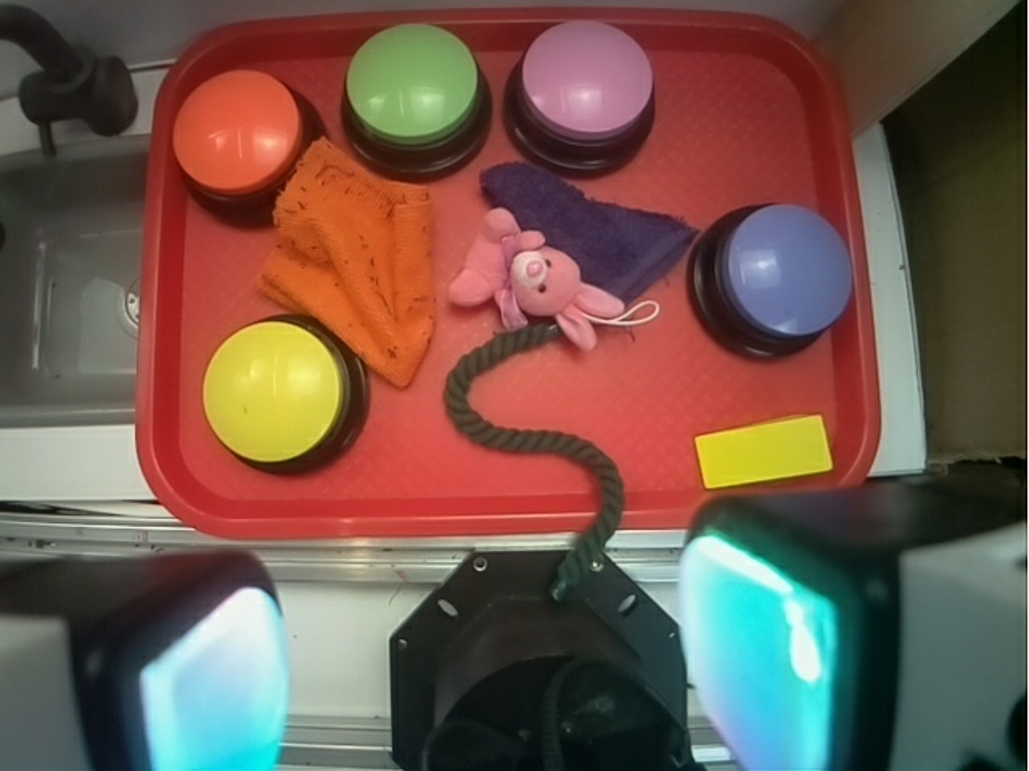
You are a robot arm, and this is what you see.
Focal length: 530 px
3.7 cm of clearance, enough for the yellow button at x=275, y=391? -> No.
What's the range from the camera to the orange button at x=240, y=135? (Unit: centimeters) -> 27.1 cm.
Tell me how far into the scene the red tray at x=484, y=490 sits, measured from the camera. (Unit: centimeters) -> 29.4 cm.
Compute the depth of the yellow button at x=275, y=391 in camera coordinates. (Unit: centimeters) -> 25.9 cm.
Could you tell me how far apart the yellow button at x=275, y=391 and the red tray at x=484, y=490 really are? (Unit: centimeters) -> 12.2 cm.
